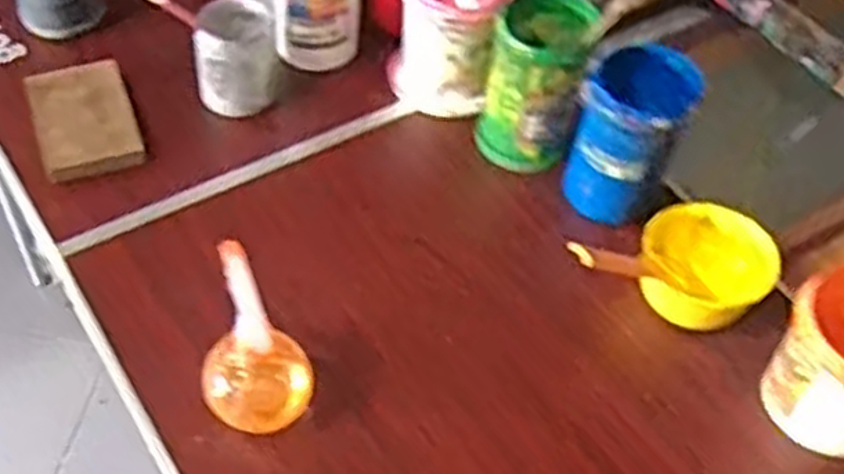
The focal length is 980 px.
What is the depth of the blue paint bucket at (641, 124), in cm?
93.5
